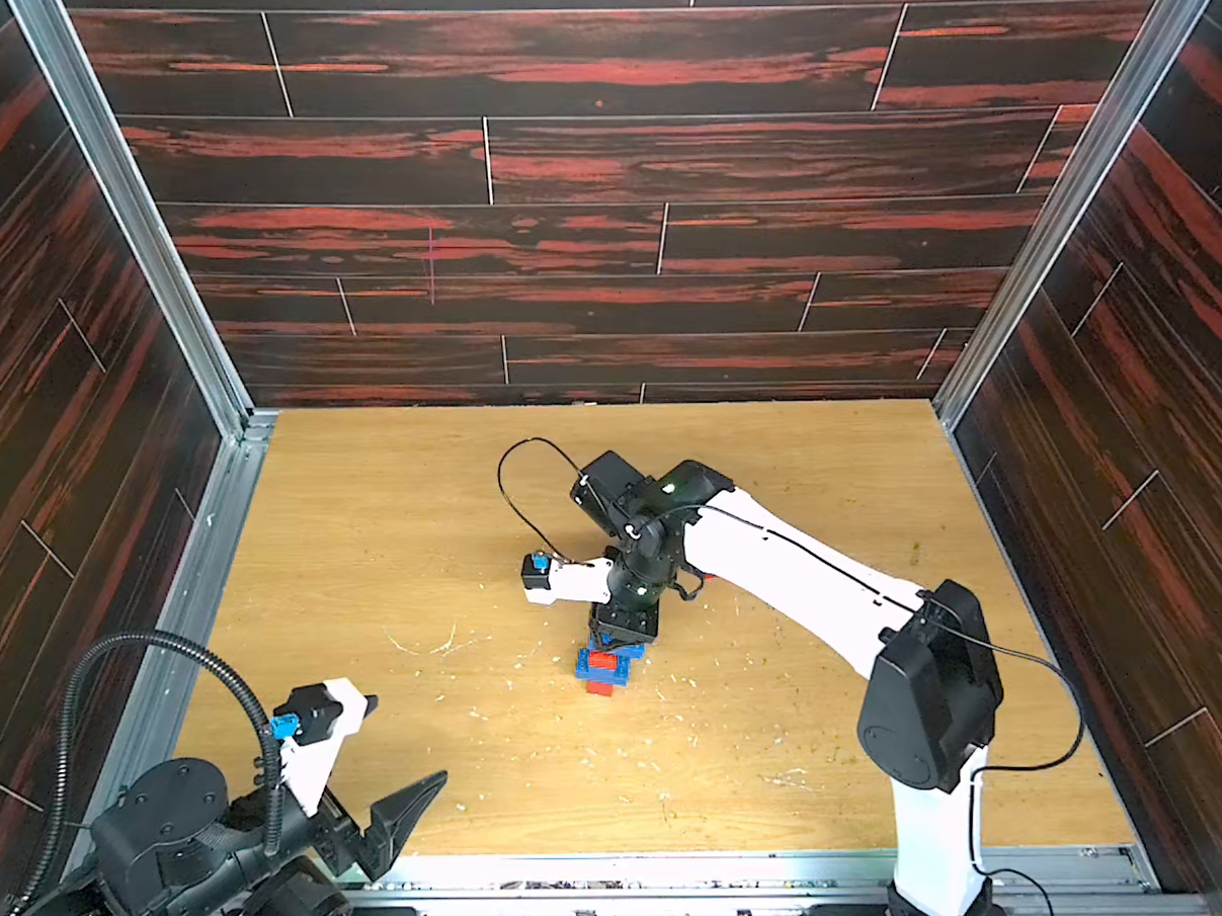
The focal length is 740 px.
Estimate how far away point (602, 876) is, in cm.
81.9
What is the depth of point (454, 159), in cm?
90.2
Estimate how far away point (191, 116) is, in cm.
86.3
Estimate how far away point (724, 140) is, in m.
0.89
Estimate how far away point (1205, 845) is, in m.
0.77
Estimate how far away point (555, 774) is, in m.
0.87
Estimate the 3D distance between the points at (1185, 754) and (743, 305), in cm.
73.8
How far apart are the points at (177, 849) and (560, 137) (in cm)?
80.8
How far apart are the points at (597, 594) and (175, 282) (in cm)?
74.0
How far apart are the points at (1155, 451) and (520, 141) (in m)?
0.80
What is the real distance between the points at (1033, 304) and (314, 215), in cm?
99.5
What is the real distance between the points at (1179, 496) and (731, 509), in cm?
55.1
